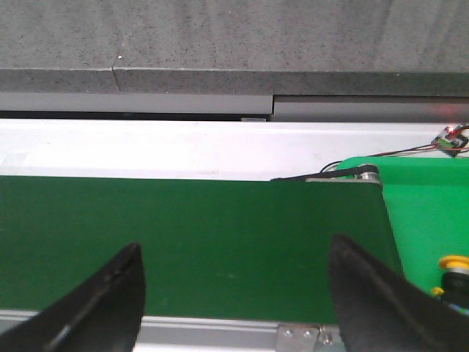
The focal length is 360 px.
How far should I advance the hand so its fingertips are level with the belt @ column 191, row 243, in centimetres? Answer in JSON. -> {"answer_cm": 19.7}
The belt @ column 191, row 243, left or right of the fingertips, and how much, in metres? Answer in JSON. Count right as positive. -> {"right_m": -0.043}
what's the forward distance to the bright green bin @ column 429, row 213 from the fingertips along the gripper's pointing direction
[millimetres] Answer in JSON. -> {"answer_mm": 289}
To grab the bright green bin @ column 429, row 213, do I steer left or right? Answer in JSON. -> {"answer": "right"}
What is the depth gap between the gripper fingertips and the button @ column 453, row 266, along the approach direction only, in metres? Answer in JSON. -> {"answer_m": 0.206}
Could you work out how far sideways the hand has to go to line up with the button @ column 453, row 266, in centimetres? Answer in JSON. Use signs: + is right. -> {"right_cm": 21.4}
